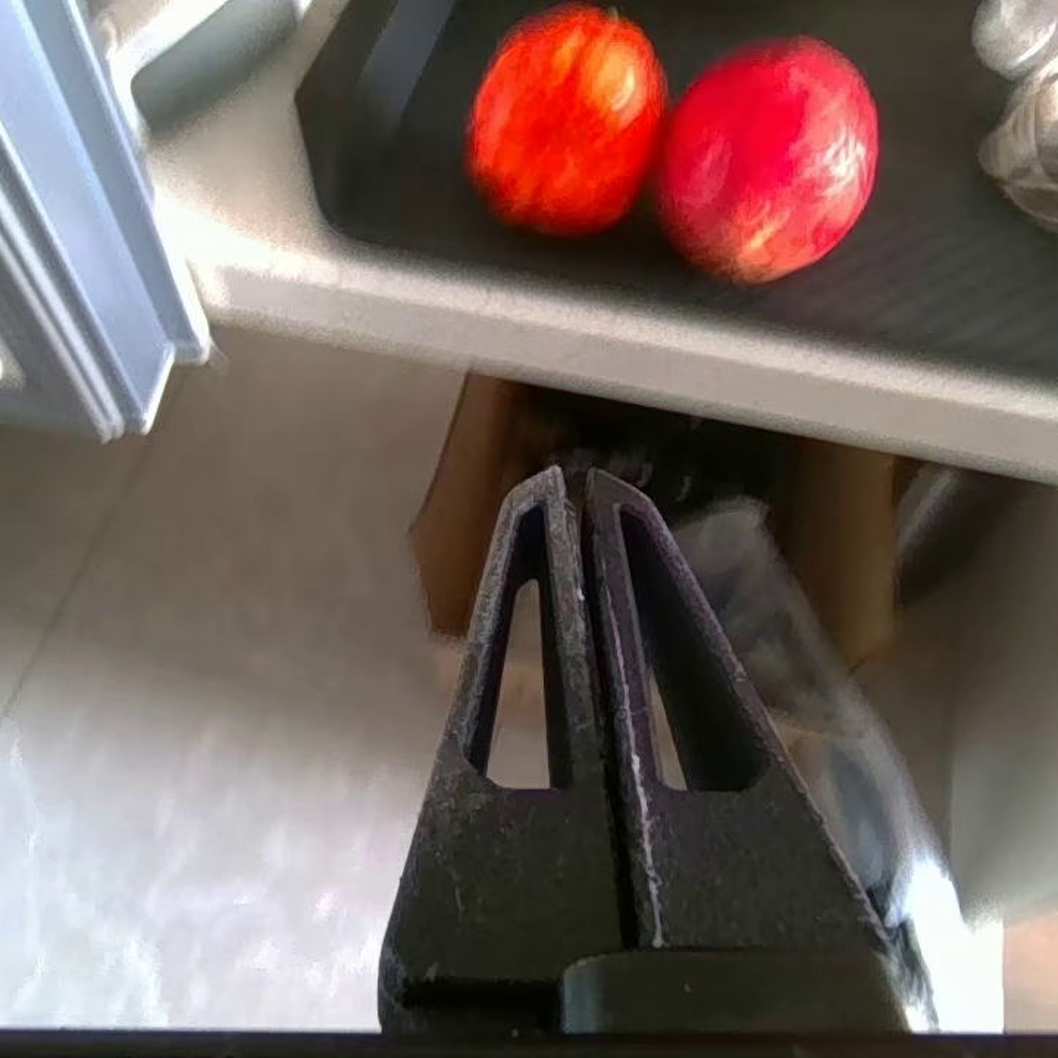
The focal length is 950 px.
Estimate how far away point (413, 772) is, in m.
1.16
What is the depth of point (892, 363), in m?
0.39
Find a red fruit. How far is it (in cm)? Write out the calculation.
Pixel: (769, 149)
Edges: (666, 139), (873, 178)
Apparent size = sqrt((873 - 666)**2 + (178 - 139)**2) = 211 px
Real size ~ 8.7 cm
Depth = focal length * real size / apparent size = 950 * 8.7 / 211 = 39.2 cm
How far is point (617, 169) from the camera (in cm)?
41.2
